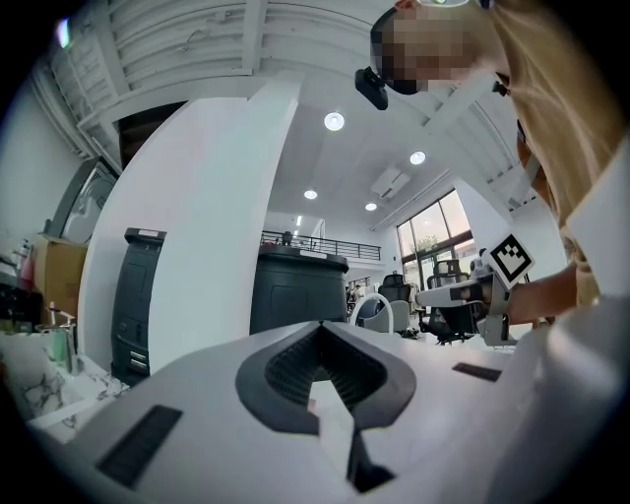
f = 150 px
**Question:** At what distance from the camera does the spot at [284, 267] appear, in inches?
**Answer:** The distance from the camera to the spot at [284, 267] is 25.3 inches.

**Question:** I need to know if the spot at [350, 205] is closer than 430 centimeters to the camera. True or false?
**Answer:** False.

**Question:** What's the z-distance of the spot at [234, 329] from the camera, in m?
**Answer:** From the viewpoint of this photo, the spot at [234, 329] is 0.293 meters away.

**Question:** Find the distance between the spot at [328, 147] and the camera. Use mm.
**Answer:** Looking through the camera, the spot at [328, 147] is about 3908 millimeters away.

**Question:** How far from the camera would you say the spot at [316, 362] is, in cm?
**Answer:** The camera is separated from the spot at [316, 362] by 9.5 centimeters.

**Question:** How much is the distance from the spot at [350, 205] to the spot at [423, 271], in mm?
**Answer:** As the crow flies, the spot at [350, 205] to the spot at [423, 271] is 4046 millimeters.

